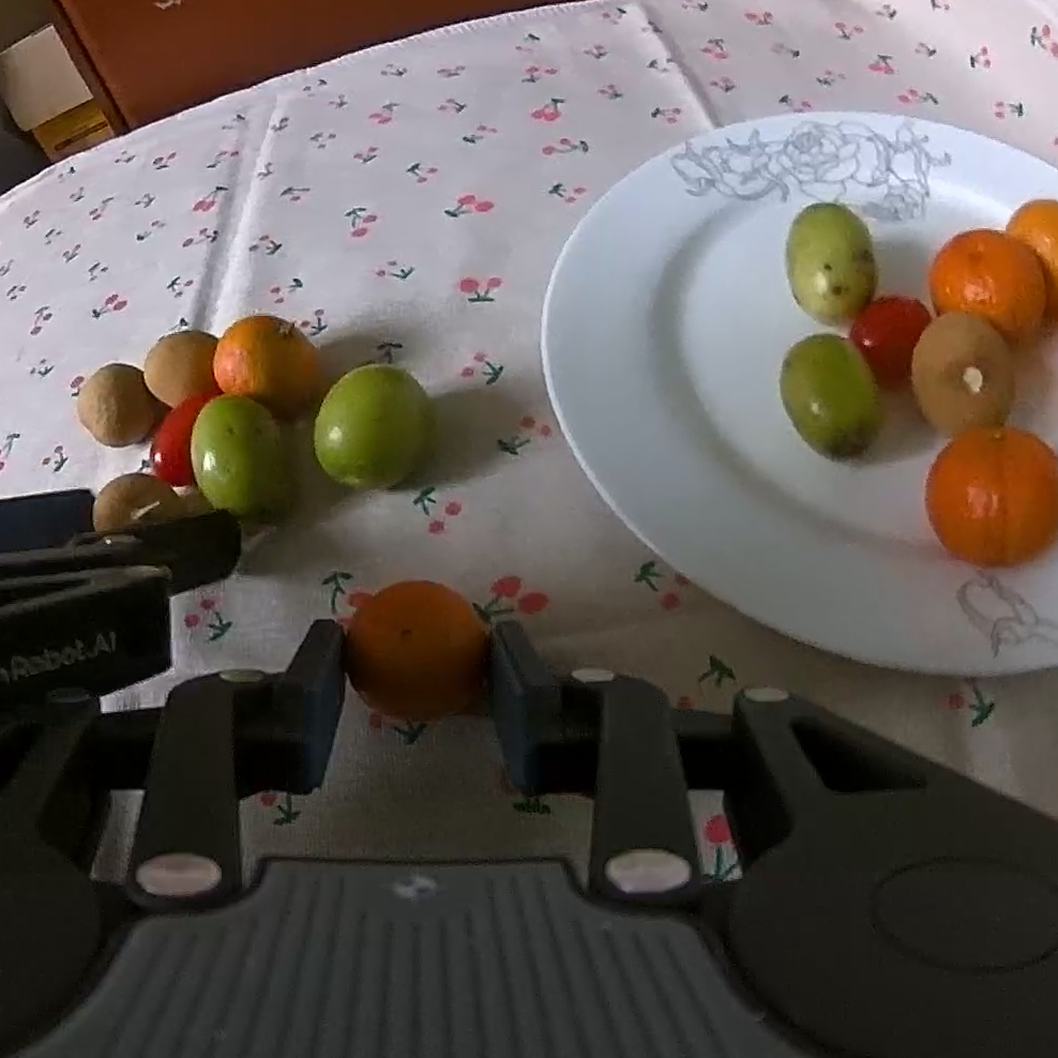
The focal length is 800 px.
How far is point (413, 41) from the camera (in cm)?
38.0
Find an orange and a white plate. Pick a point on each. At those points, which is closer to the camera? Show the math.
Orange: at (419, 645), depth ≈ 13.4 cm
White plate: at (638, 398), depth ≈ 19.7 cm
Depths: 13.4 < 19.7
Closer to the camera: orange
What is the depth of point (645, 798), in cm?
6.8
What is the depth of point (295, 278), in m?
0.288
